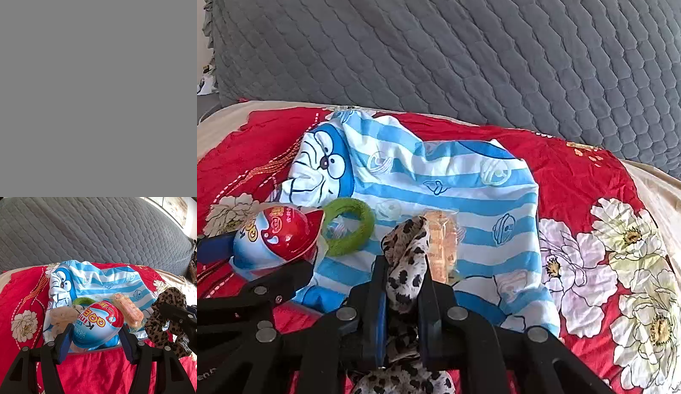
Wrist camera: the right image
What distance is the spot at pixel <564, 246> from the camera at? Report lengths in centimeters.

~30.0 centimetres

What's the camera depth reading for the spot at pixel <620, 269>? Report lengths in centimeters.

~26.8 centimetres

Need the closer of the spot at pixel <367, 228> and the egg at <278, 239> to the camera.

The egg at <278, 239>

